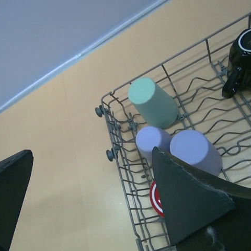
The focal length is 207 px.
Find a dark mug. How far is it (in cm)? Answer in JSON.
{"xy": [249, 52], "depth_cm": 34.3}
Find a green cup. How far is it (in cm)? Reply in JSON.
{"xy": [152, 102], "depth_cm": 41.1}
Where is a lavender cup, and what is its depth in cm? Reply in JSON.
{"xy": [194, 150], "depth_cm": 32.8}
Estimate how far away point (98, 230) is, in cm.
51.9
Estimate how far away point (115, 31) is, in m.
0.708
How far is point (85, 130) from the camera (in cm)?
64.2
